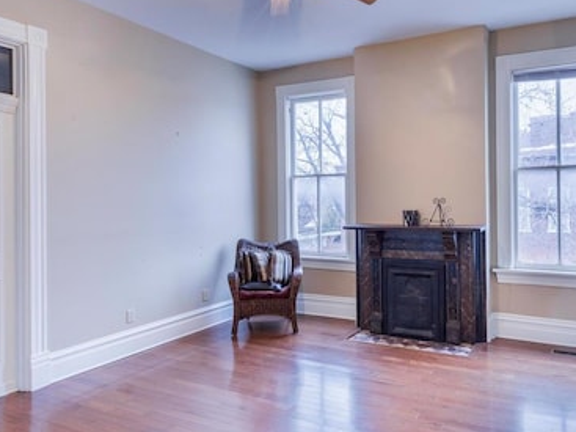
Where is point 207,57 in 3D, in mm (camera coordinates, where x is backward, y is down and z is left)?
(-4941, -1642, 795)

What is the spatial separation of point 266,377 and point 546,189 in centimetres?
282

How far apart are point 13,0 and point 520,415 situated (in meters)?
4.20

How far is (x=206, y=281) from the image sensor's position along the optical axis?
16.4ft

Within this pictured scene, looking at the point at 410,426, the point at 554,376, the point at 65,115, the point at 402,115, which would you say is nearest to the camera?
the point at 410,426

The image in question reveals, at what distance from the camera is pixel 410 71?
4.31 m

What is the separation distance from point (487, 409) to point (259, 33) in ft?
11.6

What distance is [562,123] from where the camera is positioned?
12.3ft

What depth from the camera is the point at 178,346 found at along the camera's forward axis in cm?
440

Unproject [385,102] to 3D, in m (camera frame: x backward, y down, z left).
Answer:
(-4.48, -1.11, -0.97)

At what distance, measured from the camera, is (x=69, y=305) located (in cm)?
381

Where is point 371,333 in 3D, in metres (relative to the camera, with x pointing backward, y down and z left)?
(-4.40, 1.10, -0.80)

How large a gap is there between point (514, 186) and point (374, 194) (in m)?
1.33

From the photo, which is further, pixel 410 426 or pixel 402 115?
pixel 402 115

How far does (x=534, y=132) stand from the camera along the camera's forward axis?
12.8 feet

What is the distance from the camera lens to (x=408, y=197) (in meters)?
4.41

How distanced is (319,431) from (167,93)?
3250 millimetres

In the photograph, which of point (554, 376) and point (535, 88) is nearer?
point (554, 376)

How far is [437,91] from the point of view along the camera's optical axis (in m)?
4.16

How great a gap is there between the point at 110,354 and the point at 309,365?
5.29 feet

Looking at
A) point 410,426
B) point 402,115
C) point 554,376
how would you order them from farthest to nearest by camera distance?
point 402,115 > point 554,376 > point 410,426

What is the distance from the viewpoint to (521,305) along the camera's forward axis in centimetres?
400
